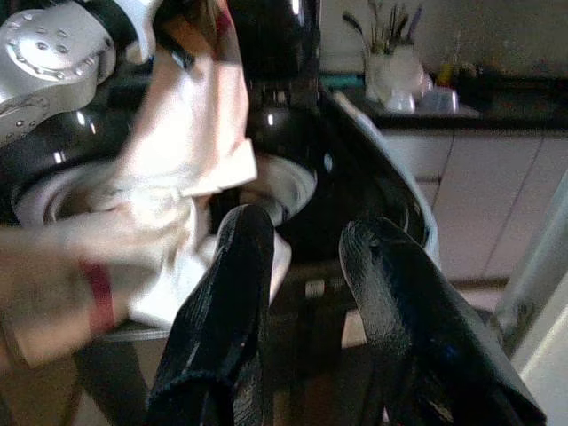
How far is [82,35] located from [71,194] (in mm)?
294

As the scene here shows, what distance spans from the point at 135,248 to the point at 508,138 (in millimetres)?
1079

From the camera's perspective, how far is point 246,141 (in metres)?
0.463

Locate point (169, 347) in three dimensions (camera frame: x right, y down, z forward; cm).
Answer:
(-1.9, 2.4, 6.3)

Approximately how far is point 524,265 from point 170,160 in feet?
1.204

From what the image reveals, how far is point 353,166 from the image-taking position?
542mm

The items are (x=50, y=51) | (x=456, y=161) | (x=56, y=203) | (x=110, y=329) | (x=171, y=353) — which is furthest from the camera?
(x=456, y=161)

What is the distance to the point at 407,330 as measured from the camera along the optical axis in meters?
0.062

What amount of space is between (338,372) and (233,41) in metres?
0.410

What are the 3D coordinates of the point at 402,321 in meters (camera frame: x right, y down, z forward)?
(0.022, 0.020, 0.064)

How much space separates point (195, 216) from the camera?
1.313 feet

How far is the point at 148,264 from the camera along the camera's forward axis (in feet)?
1.137

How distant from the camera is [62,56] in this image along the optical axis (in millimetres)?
234

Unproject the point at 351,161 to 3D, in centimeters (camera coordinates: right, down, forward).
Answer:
(10.8, -7.2, 55.6)

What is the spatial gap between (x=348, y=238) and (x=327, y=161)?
0.536 metres

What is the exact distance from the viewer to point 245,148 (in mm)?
458

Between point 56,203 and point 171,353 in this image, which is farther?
point 56,203

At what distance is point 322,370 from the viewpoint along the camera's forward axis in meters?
0.418

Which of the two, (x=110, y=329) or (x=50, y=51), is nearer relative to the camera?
(x=50, y=51)

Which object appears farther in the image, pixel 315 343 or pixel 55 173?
pixel 55 173

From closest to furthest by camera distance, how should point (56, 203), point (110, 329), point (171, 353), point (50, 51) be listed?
point (171, 353) < point (50, 51) < point (110, 329) < point (56, 203)

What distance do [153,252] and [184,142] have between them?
0.129m

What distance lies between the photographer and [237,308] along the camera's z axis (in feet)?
0.208
